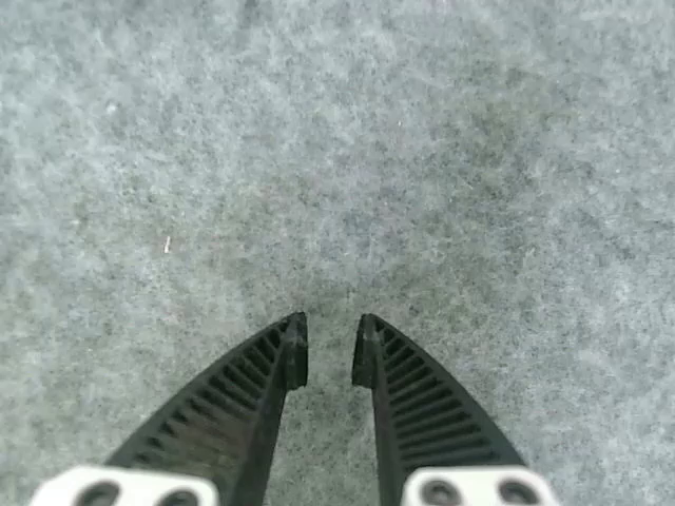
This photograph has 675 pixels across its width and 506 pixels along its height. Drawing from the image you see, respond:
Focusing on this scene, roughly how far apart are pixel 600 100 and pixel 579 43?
2.0 cm

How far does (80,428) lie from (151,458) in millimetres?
60

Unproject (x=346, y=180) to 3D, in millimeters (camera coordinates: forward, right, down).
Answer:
(141, 0, -22)

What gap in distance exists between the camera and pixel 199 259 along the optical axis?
13.3 centimetres

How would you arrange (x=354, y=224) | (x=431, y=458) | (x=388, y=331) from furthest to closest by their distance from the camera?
(x=354, y=224), (x=388, y=331), (x=431, y=458)

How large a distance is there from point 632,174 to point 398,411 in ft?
0.389

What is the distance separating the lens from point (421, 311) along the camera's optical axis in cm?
14.2

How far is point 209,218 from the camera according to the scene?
134 millimetres

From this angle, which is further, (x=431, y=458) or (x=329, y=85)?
(x=329, y=85)

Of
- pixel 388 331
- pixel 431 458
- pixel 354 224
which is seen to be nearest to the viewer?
pixel 431 458

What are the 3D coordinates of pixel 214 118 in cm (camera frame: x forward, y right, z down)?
(13.6, -3.8, -3.9)

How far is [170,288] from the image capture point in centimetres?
13.1

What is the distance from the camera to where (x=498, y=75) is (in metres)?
0.152

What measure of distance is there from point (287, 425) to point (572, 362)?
0.294 feet

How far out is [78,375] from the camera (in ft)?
0.412

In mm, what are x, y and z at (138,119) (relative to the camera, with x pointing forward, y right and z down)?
(133, -58, -37)

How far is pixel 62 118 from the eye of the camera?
13.0 cm

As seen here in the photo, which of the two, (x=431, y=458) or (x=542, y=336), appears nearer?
(x=431, y=458)

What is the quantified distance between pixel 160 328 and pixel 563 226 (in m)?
0.125

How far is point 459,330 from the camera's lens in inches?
5.67

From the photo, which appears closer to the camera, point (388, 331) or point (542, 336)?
point (388, 331)

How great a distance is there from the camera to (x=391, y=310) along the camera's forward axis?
141 millimetres

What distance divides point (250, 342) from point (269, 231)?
0.120 ft
